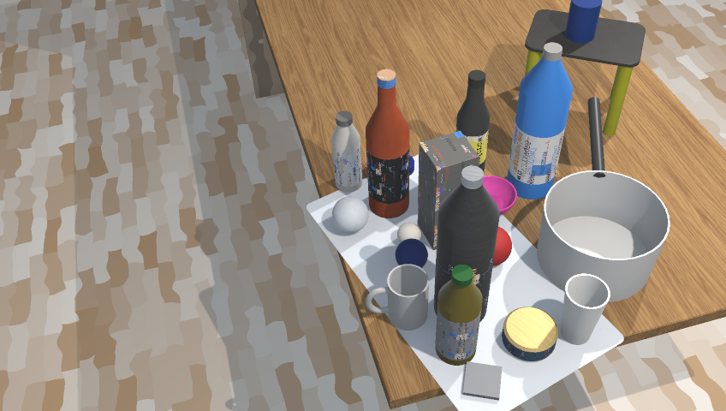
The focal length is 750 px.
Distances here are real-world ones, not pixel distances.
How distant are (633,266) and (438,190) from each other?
0.329 meters

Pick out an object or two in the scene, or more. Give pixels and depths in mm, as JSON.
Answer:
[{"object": "pot", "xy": [601, 224], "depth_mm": 1358}, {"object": "bottle", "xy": [388, 152], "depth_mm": 1274}, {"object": "tile", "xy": [482, 380], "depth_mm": 1148}]

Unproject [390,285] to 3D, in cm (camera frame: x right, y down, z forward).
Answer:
(4.5, 12.9, 121.0)

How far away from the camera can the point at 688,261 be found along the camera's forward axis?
4.261 feet

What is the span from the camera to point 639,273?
3.952ft

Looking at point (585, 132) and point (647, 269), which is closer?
point (647, 269)

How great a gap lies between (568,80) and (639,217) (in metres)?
0.273

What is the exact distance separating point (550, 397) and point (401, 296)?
92.6cm

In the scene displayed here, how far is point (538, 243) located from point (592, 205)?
139 millimetres

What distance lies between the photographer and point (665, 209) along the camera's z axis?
1229 millimetres

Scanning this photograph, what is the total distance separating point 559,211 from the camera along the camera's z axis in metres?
1.347

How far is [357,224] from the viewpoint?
1335mm

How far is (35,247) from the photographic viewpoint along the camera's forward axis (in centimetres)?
232.9

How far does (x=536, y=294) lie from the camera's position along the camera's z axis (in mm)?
1264

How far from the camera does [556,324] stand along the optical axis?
48.08 inches

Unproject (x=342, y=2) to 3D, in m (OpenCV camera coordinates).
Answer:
(-0.053, -0.518, 1.910)

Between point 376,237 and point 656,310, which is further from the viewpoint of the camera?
point 376,237

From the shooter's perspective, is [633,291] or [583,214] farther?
[583,214]
